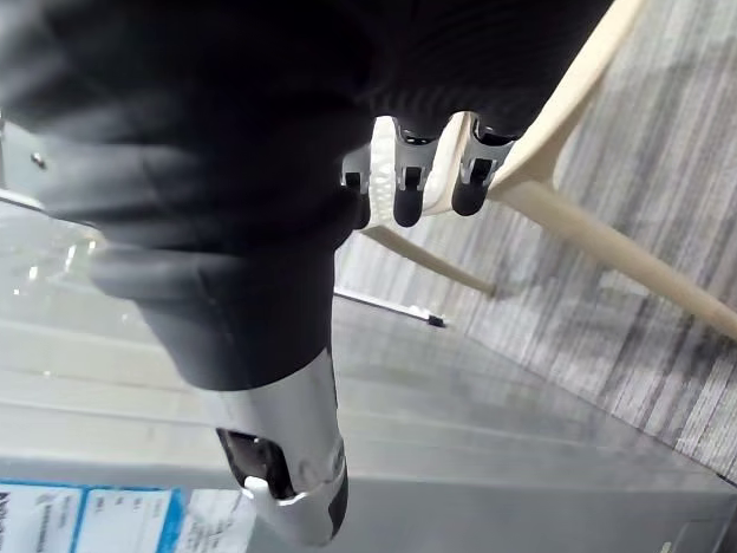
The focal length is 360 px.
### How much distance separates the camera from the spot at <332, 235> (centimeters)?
6.1 cm

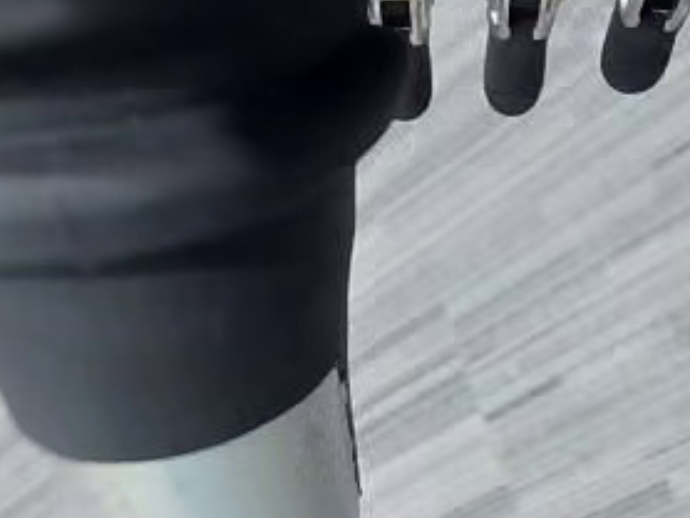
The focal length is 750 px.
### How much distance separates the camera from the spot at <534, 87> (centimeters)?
18.8 cm

